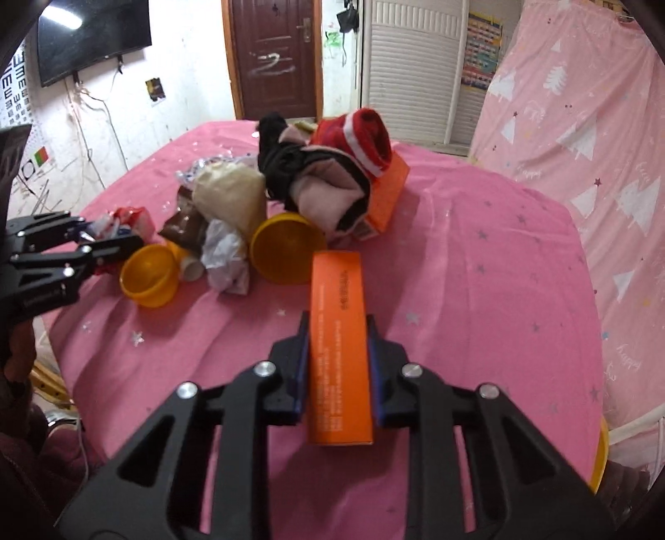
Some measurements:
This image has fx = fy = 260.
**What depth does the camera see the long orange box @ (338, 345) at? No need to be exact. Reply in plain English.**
It's 10 cm away.

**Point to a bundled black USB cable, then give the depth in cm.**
There isn't a bundled black USB cable in this view.

